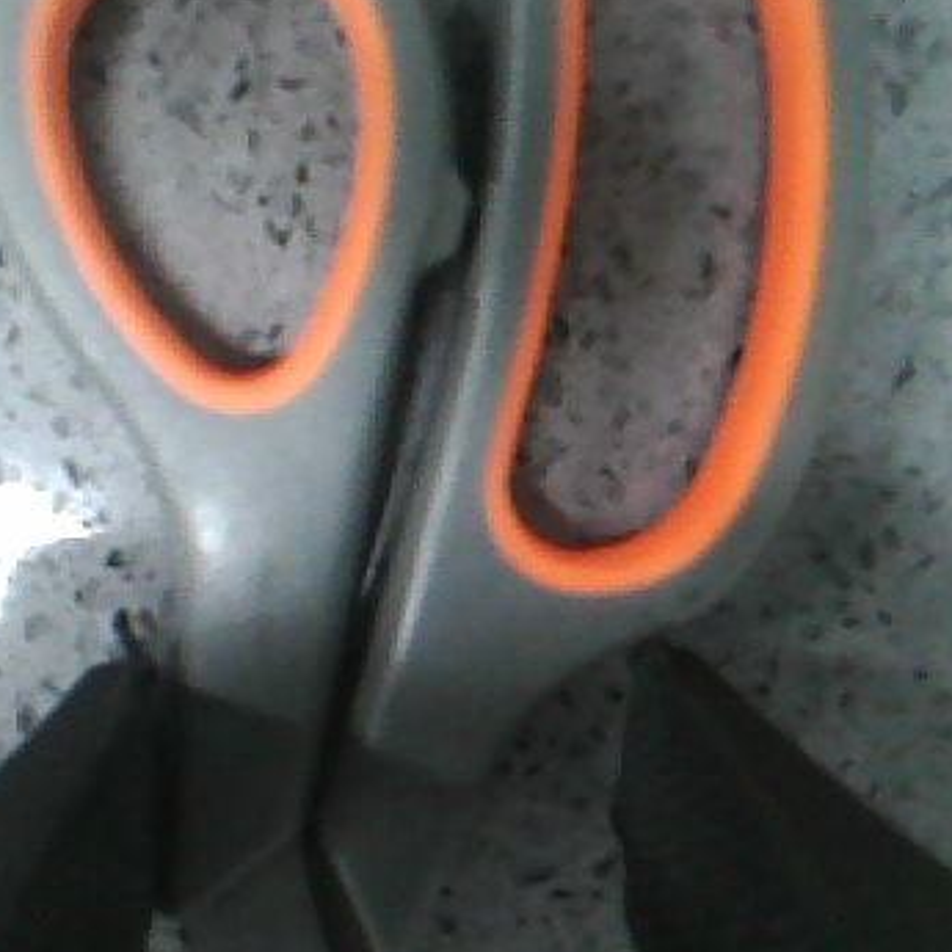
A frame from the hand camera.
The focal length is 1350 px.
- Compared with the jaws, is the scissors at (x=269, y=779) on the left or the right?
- Easy: left.
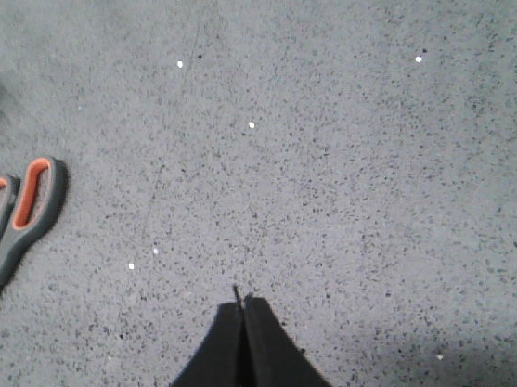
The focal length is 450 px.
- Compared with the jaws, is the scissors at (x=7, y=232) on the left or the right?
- Easy: left.
